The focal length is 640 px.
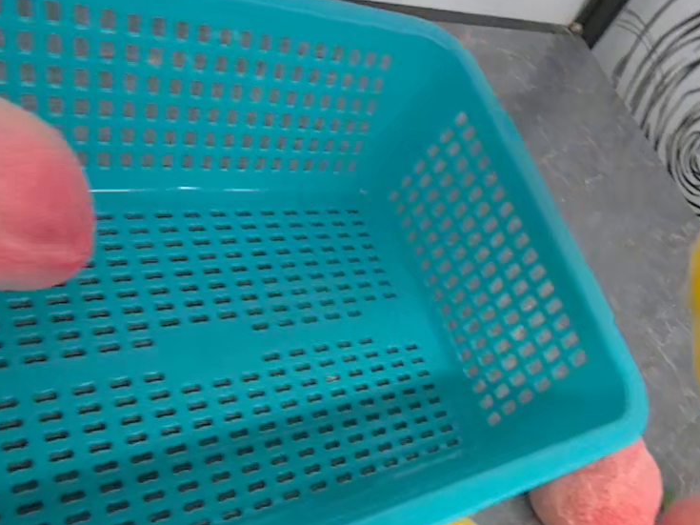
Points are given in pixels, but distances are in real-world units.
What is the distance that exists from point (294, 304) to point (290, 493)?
0.107m

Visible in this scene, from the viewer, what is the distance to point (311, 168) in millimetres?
430

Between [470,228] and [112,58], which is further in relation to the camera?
[470,228]

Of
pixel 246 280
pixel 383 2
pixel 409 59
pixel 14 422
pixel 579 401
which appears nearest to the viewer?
pixel 14 422

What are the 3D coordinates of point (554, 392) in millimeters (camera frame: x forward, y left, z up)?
(341, -116, -68)

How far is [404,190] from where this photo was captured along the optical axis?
17.26 inches

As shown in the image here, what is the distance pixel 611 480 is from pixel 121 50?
31.7cm

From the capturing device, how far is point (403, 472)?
0.348m

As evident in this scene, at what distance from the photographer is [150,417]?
315 mm

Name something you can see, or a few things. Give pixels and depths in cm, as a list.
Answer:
- basket (141, 401): 31.8 cm

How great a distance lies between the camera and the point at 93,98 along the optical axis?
347 mm

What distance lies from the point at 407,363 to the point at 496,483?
0.153 meters

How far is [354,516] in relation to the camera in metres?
0.216

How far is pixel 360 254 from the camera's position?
42.7 cm

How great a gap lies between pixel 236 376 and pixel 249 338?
23 mm

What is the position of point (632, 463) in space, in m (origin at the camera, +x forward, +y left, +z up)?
(0.329, -0.160, -0.106)

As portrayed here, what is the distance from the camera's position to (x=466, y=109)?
40.2 centimetres

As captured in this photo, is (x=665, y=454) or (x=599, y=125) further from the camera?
(x=599, y=125)
